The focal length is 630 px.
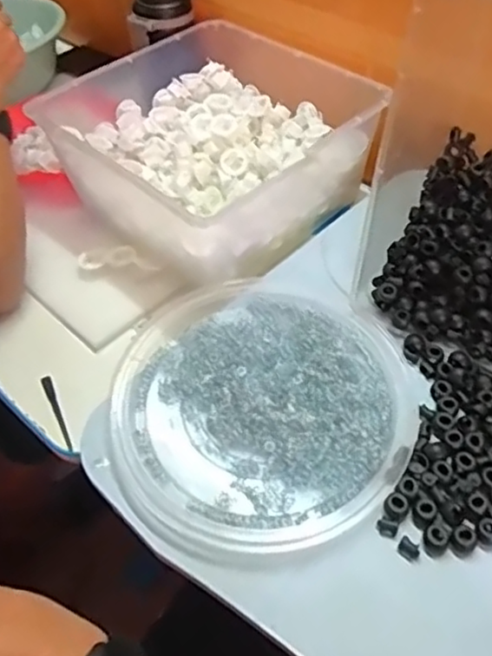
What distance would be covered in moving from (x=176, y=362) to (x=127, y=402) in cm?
5.0

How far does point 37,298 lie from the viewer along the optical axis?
2.265 ft

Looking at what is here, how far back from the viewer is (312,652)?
41.7 centimetres

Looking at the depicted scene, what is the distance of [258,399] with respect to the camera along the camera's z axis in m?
0.500

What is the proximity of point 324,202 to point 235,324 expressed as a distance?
9.20 inches

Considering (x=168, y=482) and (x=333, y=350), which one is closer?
(x=168, y=482)

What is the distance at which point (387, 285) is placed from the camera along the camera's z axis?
56.1 cm

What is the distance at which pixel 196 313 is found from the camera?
0.577m

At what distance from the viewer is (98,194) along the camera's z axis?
73.4cm

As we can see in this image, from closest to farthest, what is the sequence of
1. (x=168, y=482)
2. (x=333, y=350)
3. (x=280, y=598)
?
(x=280, y=598)
(x=168, y=482)
(x=333, y=350)

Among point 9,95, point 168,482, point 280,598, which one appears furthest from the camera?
point 9,95

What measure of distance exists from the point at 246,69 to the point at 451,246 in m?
0.411

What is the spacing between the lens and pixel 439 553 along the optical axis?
0.446m

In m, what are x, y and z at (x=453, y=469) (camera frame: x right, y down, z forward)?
(0.154, 0.104, 0.474)

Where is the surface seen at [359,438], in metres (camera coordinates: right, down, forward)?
(0.087, 0.082, 0.486)

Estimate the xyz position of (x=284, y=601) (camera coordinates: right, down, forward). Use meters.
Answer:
(0.026, 0.176, 0.433)

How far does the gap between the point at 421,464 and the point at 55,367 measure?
1.227 ft

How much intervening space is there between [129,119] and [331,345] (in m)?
0.405

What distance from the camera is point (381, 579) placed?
441 mm

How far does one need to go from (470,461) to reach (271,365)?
0.563ft

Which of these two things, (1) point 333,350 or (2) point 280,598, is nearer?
(2) point 280,598

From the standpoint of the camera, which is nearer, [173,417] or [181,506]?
[181,506]

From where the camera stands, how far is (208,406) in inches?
20.19
